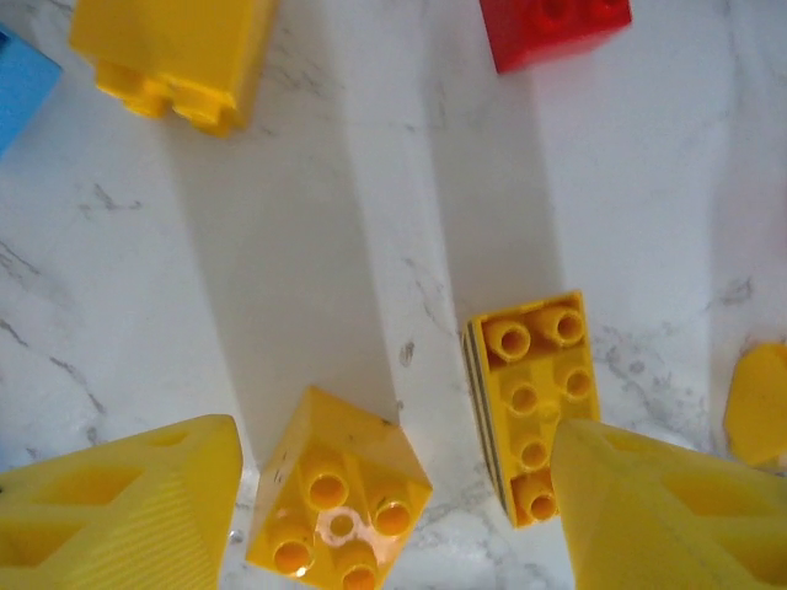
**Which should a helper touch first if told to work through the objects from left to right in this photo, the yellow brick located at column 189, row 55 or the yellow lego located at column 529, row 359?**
the yellow brick

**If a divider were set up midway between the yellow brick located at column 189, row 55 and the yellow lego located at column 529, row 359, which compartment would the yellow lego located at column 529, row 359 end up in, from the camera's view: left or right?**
right

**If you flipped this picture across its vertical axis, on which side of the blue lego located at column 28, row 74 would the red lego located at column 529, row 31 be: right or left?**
left

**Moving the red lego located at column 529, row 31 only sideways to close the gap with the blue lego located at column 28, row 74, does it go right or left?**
left

